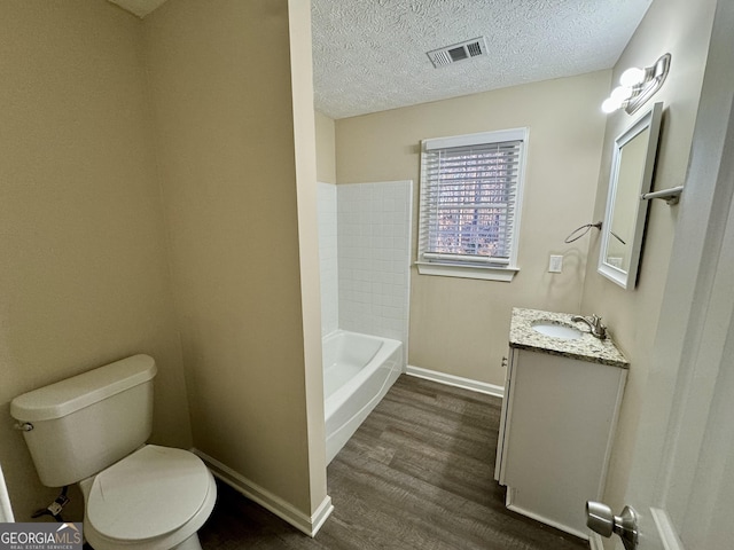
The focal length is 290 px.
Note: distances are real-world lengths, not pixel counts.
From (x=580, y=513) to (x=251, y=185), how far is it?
81.1 inches

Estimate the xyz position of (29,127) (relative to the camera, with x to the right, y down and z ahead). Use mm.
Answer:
(-1234, -539, 1052)

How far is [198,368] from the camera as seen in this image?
1575mm

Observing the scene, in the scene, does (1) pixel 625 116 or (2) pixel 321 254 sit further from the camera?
(2) pixel 321 254

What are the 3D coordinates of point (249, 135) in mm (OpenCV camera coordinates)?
(-460, -545, 1126)

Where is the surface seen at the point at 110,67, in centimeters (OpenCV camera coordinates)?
(-112, -91, 126)

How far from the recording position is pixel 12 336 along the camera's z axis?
3.49 ft

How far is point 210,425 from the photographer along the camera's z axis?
1624 millimetres

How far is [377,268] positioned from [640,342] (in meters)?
1.88

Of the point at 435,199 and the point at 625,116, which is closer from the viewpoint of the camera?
the point at 625,116

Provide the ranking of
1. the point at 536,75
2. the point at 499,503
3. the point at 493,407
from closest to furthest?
the point at 499,503, the point at 536,75, the point at 493,407

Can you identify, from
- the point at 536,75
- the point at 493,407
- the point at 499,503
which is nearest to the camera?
the point at 499,503

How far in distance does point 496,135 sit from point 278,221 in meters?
1.78

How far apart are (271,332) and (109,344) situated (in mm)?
789

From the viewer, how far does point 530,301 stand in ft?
7.09

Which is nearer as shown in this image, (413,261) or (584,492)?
(584,492)

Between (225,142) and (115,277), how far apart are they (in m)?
0.82

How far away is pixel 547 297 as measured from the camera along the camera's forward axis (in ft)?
6.89

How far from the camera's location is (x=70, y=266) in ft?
3.91

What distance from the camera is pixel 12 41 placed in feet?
3.28

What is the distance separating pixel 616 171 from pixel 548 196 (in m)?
0.53

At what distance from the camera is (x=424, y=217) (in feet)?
8.00

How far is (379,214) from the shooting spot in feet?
8.48
